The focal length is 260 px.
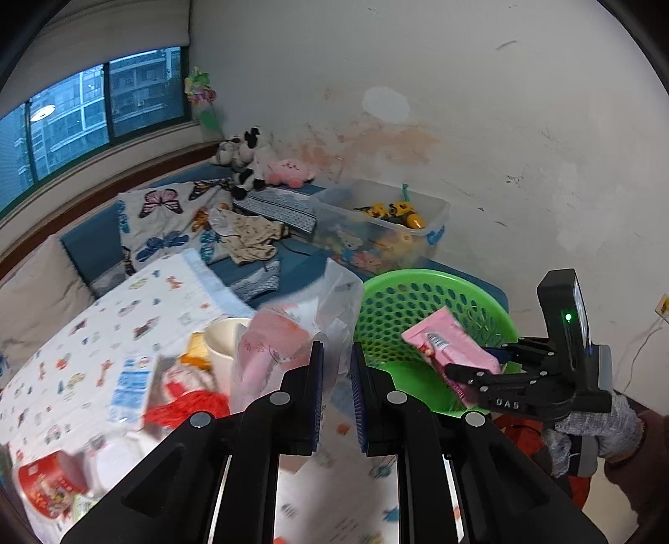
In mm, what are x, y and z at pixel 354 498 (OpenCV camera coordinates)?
(19, 197, 177)

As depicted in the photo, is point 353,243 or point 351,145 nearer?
point 353,243

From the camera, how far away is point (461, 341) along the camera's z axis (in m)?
0.267

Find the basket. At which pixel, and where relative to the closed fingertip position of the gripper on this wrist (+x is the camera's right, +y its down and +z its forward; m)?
[401, 301], offset (0.122, -0.004, 0.321)

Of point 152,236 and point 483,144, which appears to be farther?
point 152,236

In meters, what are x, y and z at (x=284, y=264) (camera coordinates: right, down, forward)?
(-0.190, -0.078, 0.989)

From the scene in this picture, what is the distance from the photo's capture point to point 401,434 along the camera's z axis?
63mm

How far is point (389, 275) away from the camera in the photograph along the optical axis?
1.384 feet

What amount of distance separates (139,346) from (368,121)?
1.026m

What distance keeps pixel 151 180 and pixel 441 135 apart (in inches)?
58.17

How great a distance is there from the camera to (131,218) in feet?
2.747

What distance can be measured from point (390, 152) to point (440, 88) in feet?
1.109

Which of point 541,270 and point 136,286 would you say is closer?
point 136,286

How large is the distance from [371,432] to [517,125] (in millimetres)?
930

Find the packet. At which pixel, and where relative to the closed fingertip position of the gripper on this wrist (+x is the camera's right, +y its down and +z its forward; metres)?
[447,347], offset (0.129, 0.036, 0.135)

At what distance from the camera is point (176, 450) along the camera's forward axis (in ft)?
0.162

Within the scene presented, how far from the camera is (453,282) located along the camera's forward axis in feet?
1.352

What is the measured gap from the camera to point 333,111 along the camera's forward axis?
92.8cm

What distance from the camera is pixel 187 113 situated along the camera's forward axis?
1.485m

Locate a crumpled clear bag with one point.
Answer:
[334, 301]
